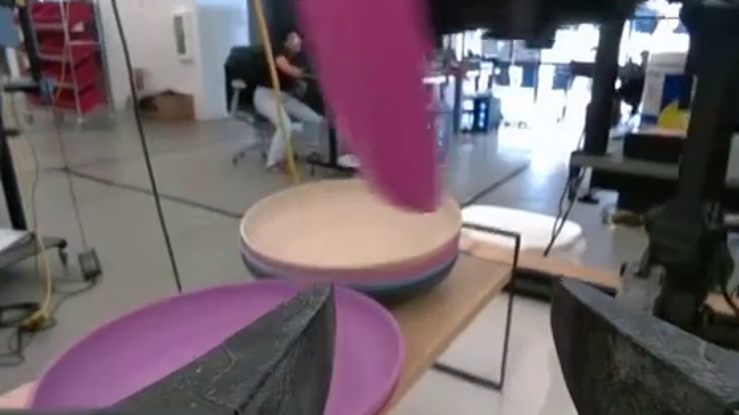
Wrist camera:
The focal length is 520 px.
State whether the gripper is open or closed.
The gripper is open.

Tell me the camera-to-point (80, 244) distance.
3.05 metres

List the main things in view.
Plates or shallow bowls, gripper fingers, wooden surface, seated person, chair, cables, red bins on a rack

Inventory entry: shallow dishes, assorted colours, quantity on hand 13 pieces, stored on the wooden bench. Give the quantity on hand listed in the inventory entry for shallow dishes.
The entry lists 13 pieces on hand.

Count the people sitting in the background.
There is one person sitting in the background.

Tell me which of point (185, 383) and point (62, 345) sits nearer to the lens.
point (185, 383)

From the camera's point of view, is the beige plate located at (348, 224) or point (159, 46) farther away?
point (159, 46)

